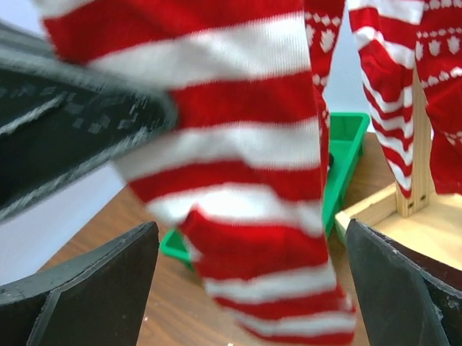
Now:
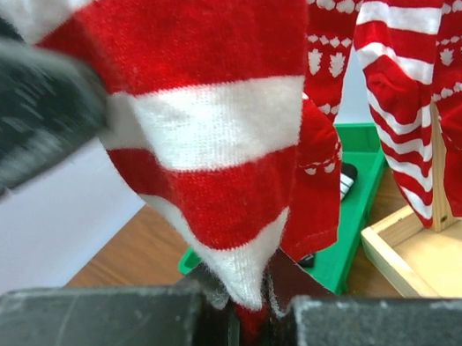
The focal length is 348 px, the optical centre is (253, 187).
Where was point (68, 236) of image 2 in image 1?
[46, 216]
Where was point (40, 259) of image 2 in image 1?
[17, 238]
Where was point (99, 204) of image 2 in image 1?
[78, 185]
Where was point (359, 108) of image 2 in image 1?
[337, 98]
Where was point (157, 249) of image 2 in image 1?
hidden
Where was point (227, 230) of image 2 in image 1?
moved
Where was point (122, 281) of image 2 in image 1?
hidden
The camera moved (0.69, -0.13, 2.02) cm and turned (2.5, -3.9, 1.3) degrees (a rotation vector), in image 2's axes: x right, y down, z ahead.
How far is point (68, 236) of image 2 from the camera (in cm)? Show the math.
Match in image 1: (46, 216)
Lens distortion: small
Without the rotation = (46, 216) rotated by (-2.5, 3.9, -1.3) degrees = (77, 234)
Shift in x = 77 - 68 = 9 px, too small to triangulate
Depth ≈ 70.3 cm
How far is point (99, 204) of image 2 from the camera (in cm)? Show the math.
Match in image 1: (78, 185)
Lens distortion: small
Without the rotation = (78, 185) rotated by (-2.5, 3.9, -1.3) degrees = (107, 204)
Shift in x = 107 - 99 = 8 px, too small to triangulate
Depth ≈ 74.6 cm
